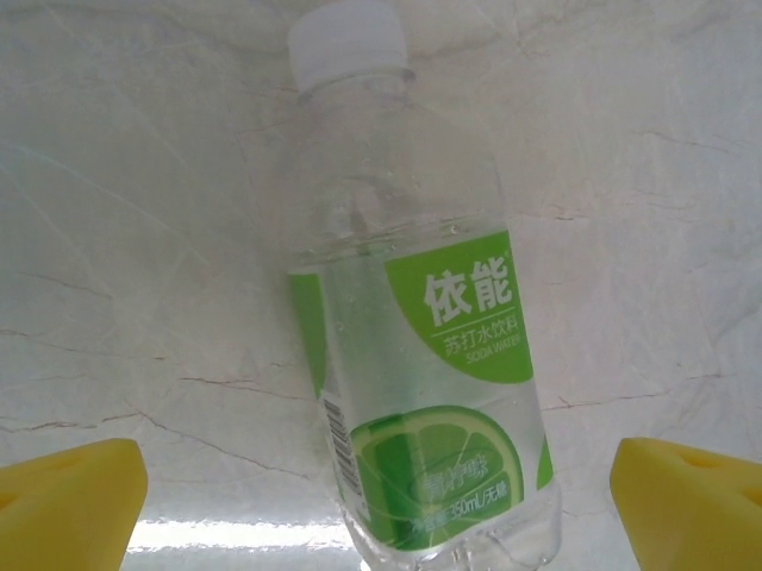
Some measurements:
To avoid the green label @ (456, 292), the gripper should sidestep left.
The green label @ (456, 292) is offset from the bottle @ (398, 244), in the camera's directions, by 0.6 inches right, 0.4 inches down and 0.1 inches forward.
